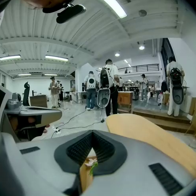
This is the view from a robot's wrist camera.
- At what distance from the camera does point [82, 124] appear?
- Around 1.35 m.
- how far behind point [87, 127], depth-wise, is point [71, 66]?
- Around 2.48 m.
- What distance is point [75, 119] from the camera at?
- Around 1.54 m.
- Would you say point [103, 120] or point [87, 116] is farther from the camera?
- Point [87, 116].
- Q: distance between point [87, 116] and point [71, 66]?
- Around 3.69 m.
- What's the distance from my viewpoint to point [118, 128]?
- Around 0.49 m.
